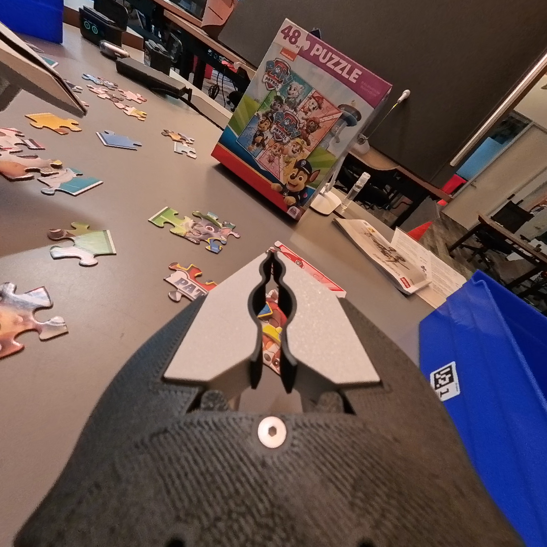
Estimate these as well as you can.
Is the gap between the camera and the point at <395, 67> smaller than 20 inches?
Yes.
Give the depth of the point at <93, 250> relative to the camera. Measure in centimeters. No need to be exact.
19
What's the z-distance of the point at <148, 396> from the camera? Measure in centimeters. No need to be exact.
6
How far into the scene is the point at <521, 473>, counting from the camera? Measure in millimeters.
123
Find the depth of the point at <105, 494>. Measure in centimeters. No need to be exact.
4
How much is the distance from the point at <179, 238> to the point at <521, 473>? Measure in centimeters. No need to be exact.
30
